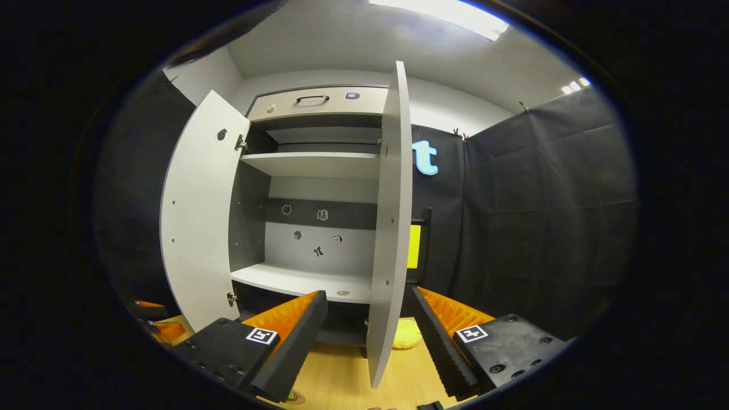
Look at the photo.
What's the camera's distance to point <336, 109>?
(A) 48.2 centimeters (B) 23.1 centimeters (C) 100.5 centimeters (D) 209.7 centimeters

A

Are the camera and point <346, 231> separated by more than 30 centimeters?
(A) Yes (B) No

A

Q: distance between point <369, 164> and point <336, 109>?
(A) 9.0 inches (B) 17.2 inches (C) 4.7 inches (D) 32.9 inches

A

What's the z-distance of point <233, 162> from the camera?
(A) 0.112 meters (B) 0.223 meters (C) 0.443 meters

C

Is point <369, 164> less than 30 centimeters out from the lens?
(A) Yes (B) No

B

